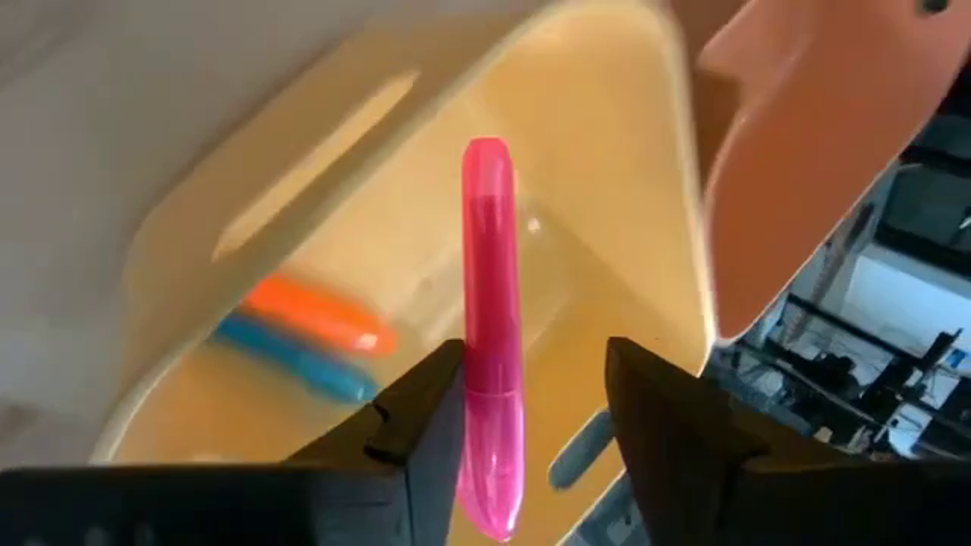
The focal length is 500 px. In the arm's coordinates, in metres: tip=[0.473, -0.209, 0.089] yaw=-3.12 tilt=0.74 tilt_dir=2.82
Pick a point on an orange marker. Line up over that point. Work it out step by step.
Orange marker: pixel (311, 316)
Going straight down, the gripper lands at: (353, 217)
Error right in the picture ≈ -0.023 m
Error up in the picture ≈ -0.028 m
Picture right, in the arm's axes = (cos(yaw), sin(yaw)) = (cos(-3.12), sin(-3.12)) = (-1.000, -0.022)
Picture up, in the arm's axes = (-sin(yaw), cos(yaw)) = (0.022, -1.000)
Move = error right × picture right + error up × picture up = -0.023 × (-1.000, -0.022) + (-0.028) × (0.022, -1.000) = (0.022, 0.029) m
New position = tip + move = (0.473, -0.209) + (0.022, 0.029) = (0.495, -0.180) m
Distance to move = √(0.022² + 0.029²) = 0.036 m
Lined up to begin with (within 0.02 m)? 0.036 ≥ 0.02, so no
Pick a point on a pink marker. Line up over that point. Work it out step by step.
Pink marker: pixel (487, 334)
Going straight down, the gripper lands at: (353, 217)
Error right in the picture ≈ -0.012 m (measured parallel to the ground, though from here the point appears right of the landing spot)
Error up in the picture ≈ 0.010 m (measured parallel to the ground, though from here the point appears below the landing spot)
Picture right, in the arm's axes = (cos(yaw), sin(yaw)) = (cos(-3.12), sin(-3.12)) = (-1.000, -0.022)
Picture up, in the arm's axes = (-sin(yaw), cos(yaw)) = (0.022, -1.000)
Move = error right × picture right + error up × picture up = -0.012 × (-1.000, -0.022) + 0.010 × (0.022, -1.000) = (0.012, -0.010) m
New position = tip + move = (0.473, -0.209) + (0.012, -0.010) = (0.485, -0.219) m
Distance to move = √(0.012² + (-0.010)²) = 0.016 m
Lined up to begin with (within 0.02 m)? 0.016 < 0.02, so yes
